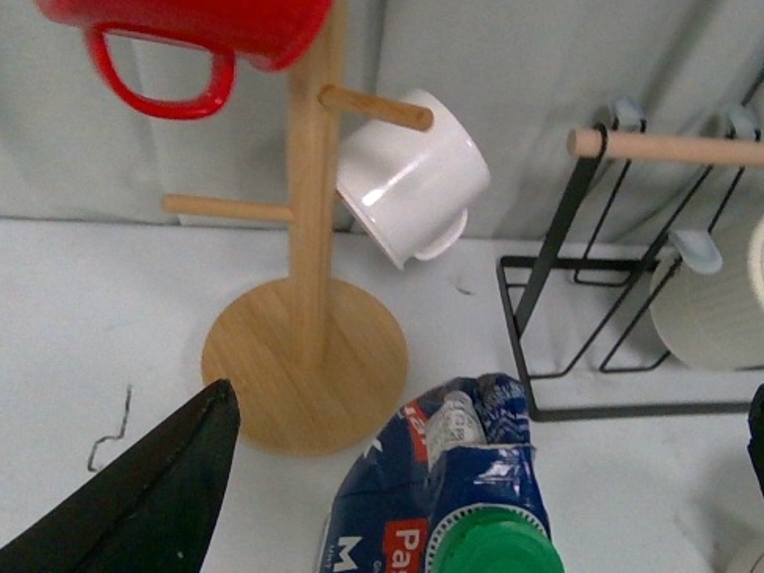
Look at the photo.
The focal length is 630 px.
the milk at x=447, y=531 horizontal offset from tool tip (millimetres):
left 4
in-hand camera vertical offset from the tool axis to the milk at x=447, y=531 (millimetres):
down 55
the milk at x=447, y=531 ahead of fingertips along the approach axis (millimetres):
14
